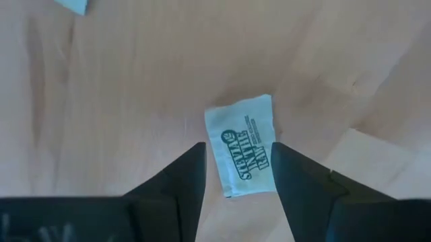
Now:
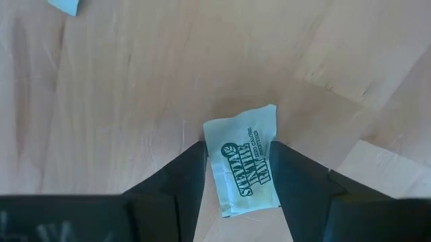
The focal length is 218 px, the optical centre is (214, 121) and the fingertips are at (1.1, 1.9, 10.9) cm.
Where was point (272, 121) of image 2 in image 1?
[268, 111]
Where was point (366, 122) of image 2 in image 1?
[355, 112]
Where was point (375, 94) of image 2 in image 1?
[363, 86]
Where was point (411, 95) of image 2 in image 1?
[395, 88]
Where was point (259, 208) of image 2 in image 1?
[258, 191]
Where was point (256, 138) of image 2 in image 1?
[254, 125]
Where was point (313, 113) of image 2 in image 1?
[305, 103]
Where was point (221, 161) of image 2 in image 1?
[222, 147]
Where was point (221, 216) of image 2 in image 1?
[223, 195]
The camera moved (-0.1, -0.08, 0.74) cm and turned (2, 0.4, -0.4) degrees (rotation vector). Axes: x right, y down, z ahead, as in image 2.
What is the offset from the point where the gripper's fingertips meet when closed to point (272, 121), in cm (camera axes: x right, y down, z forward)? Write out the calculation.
Same point in image 1: (268, 111)
Lens distortion: small
Without the rotation = (268, 111) rotated by (-2, -0.4, 0.4) degrees = (266, 119)
Shift in x = 266 - 272 = -6 px, too small to triangulate
Depth ~ 9.4 cm
Right of the camera = (x - centre x) * depth / focal length = (272 - 214) * 9.4 / 218 = 2.5 cm
Down from the camera = (y - centre y) * depth / focal length = (121 - 121) * 9.4 / 218 = 0.0 cm
From the fingertips = (right, down, depth) - fingertips = (2.5, 0.0, 9.4) - (1.1, 1.9, 10.9) = (1.4, -1.9, -1.5) cm
If I closed now, would that point be between the fingertips? no
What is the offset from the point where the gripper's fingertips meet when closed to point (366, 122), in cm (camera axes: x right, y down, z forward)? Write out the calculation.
Same point in image 1: (355, 112)
Lens distortion: small
Without the rotation = (355, 112) rotated by (-2, -0.4, 0.4) degrees = (353, 121)
Shift in x = 353 - 366 = -13 px
Pixels from centre = 353 - 214 = 139 px
Depth = (focal length * move right - pixels from centre * move ahead) / shift = (218 * (-0.1) - 139 * 0.74) / (-13) = (-21.8 - 102.86) / (-13) = -124.66 / (-13) = 9.6 cm
Right of the camera = (x - centre x) * depth / focal length = (366 - 214) * 9.6 / 218 = 6.7 cm
Down from the camera = (y - centre y) * depth / focal length = (122 - 121) * 9.6 / 218 = 0.0 cm
From the fingertips = (right, down, depth) - fingertips = (6.7, 0.0, 9.6) - (1.1, 1.9, 10.9) = (5.6, -1.9, -1.3) cm
If I closed now, would that point be between the fingertips? no
